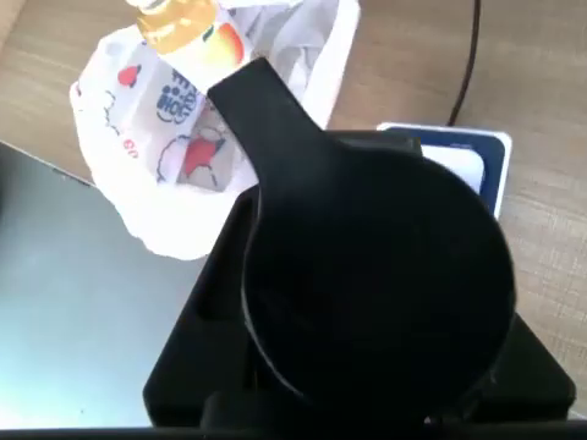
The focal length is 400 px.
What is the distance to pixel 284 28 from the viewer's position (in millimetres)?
417

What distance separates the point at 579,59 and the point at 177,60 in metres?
0.33

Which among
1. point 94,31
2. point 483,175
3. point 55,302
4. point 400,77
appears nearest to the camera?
point 483,175

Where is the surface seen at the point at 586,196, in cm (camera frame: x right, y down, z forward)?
(22.5, -1.8, 30.3)

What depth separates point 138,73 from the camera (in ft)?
1.41

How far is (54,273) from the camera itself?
1406mm

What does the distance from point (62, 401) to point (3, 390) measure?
29.3 centimetres

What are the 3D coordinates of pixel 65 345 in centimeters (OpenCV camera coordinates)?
(-75.8, 41.8, 131.8)

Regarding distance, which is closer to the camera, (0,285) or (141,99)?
(141,99)

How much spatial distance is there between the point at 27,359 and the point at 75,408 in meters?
0.28

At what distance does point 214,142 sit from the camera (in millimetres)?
427

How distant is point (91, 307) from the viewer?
1313mm

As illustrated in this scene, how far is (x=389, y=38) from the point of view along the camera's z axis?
0.38 meters

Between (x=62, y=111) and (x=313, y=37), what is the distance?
35.5 cm

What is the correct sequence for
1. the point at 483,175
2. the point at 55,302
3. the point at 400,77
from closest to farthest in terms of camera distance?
the point at 483,175 → the point at 400,77 → the point at 55,302

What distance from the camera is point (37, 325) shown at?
54.42 inches

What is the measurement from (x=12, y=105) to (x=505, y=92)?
63.8 cm

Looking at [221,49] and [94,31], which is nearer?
[221,49]

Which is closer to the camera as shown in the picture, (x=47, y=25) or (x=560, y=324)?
(x=560, y=324)

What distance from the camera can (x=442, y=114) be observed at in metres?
0.35

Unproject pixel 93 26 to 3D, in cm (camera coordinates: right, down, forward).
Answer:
(-27.6, -26.9, 54.5)

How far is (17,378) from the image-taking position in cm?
136.3

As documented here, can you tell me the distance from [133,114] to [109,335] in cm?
104.2
